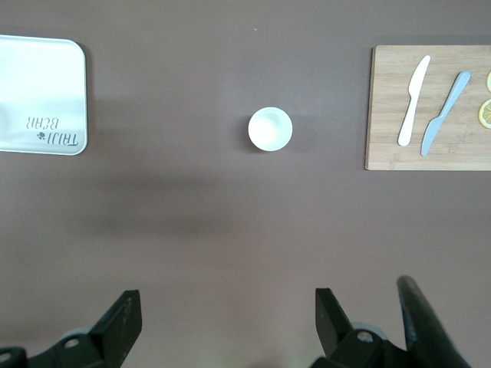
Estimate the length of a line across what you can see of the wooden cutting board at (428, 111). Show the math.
True size ≈ 23.7 cm
Edges: (428, 46), (428, 169)
Size in the image = 169 − 46 = 123 px
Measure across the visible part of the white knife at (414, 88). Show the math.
True size ≈ 16.8 cm
Edges: (401, 146), (422, 58)
Size in the image = √((422 − 401)² + (146 − 58)²) = 90 px
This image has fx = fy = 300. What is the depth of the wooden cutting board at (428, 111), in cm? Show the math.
Distance = focal length × true size ÷ size in the image = 300 × 23.7 ÷ 123 = 57.8 cm
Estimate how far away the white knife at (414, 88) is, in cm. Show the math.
Distance = focal length × true size ÷ size in the image = 300 × 16.8 ÷ 90 = 56.0 cm
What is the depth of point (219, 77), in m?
0.58
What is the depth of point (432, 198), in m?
0.62
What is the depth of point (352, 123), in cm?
59.5
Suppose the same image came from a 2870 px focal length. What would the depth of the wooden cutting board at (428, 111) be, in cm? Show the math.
Distance = focal length × true size ÷ size in the image = 2870 × 23.7 ÷ 123 = 553.0 cm
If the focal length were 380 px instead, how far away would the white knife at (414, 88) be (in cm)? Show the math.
Distance = focal length × true size ÷ size in the image = 380 × 16.8 ÷ 90 = 70.9 cm
